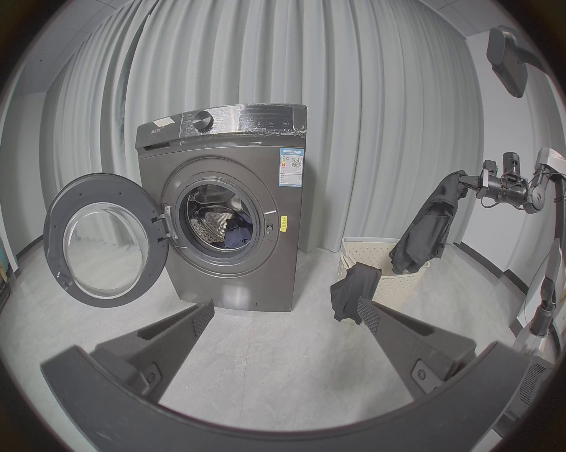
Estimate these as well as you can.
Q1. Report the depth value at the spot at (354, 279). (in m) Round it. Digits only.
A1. 0.48

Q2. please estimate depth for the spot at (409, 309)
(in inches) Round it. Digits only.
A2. 25

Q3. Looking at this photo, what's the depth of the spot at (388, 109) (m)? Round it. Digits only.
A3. 0.77

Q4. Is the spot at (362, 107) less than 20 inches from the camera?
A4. no

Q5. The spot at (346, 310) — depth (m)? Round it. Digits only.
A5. 0.50

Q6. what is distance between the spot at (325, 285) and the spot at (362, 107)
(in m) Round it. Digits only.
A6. 1.18

